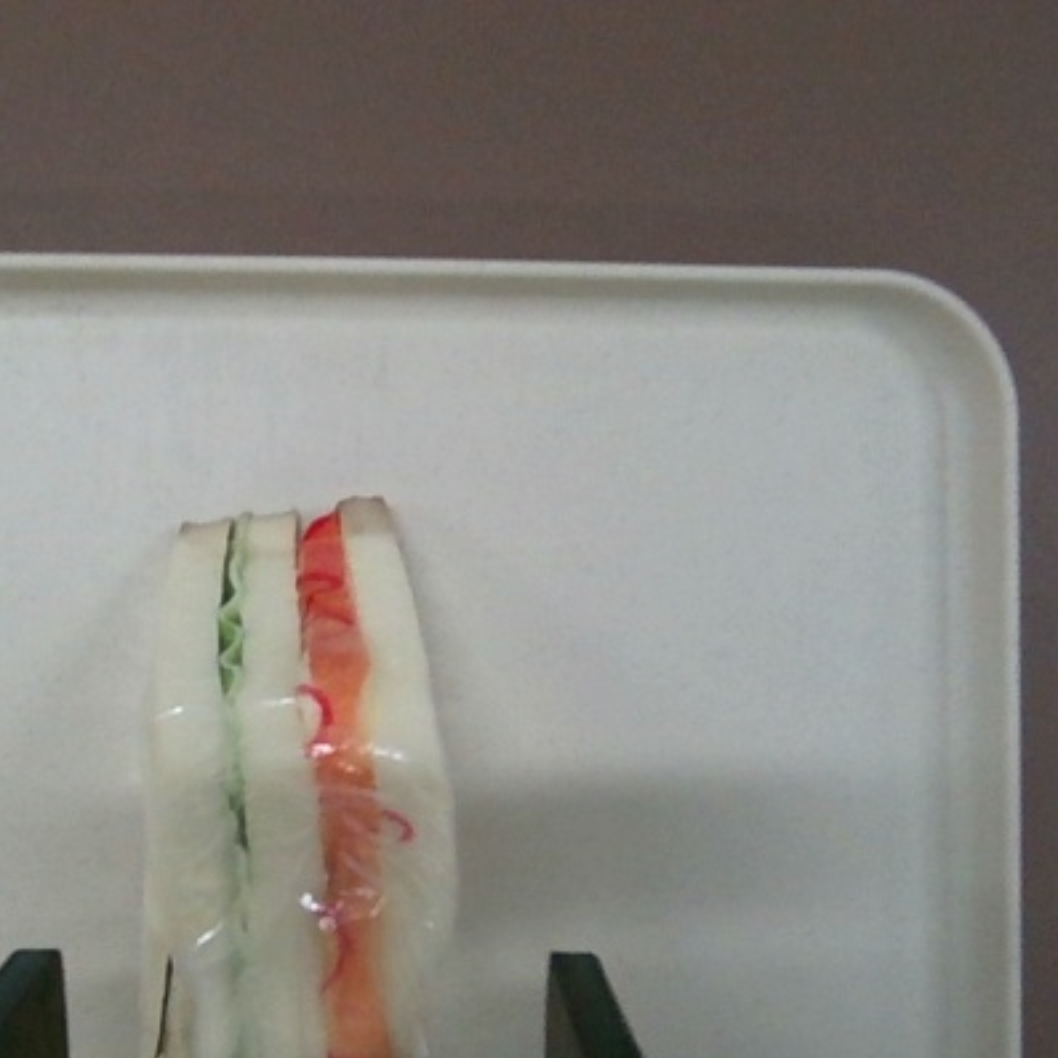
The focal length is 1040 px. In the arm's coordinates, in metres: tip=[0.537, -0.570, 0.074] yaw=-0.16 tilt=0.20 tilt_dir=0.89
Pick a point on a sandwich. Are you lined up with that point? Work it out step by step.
Sandwich: pixel (297, 934)
Where the gripper would land: (311, 984)
Offset right in the picture ≈ -0.002 m
Offset up in the picture ≈ 0.012 m
Picture right, in the arm's axes = (cos(yaw), sin(yaw)) = (cos(-0.16), sin(-0.16)) = (0.987, -0.159)
Picture up, in the arm's axes = (-sin(yaw), cos(yaw)) = (0.159, 0.987)
Move = offset right × picture right + offset up × picture up = -0.002 × (0.987, -0.159) + 0.012 × (0.159, 0.987) = (0.000, 0.012) m
Goal = tip + move = (0.537, -0.570) + (0.000, 0.012) = (0.537, -0.558) m
Distance to move = √(0.000² + 0.012²) = 0.012 m
Lined up (within 0.02 m)? 0.012 < 0.02, so yes
